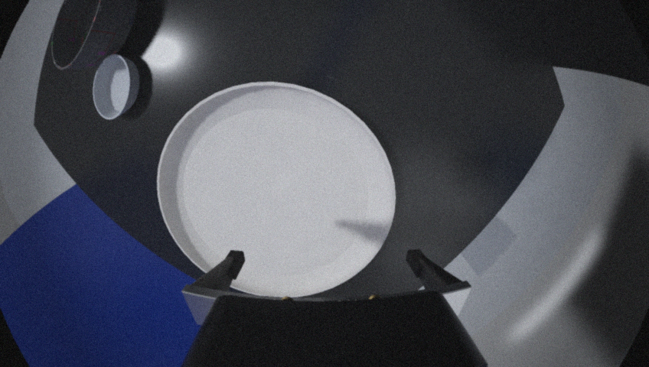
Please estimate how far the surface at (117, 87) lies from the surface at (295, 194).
~24.6 centimetres
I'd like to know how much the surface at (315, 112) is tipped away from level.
~21°
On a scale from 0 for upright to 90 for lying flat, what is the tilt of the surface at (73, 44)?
~1°
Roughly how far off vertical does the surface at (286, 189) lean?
~90°
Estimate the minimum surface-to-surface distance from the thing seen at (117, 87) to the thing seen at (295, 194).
~7.0 centimetres
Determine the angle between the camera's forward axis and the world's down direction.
~25°
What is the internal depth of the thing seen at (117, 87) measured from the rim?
~1.9 centimetres
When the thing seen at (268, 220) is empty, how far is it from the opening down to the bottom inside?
~1.9 centimetres
